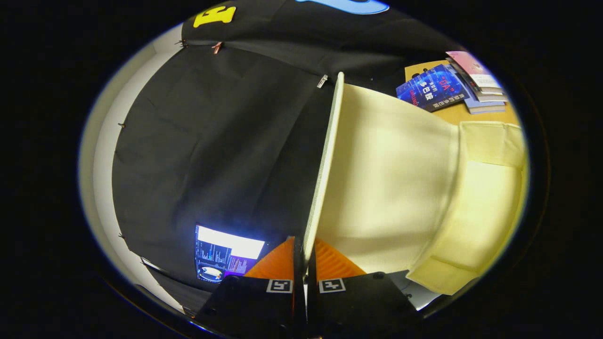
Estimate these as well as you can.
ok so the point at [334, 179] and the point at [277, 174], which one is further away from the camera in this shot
point at [277, 174]
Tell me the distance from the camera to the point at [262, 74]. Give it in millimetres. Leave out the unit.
626
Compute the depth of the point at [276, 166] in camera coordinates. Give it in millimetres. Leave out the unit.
730
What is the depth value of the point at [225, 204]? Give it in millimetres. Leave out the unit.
682
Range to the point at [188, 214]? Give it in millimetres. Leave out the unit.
630
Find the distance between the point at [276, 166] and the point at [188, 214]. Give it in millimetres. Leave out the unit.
579
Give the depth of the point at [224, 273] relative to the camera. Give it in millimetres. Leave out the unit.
621
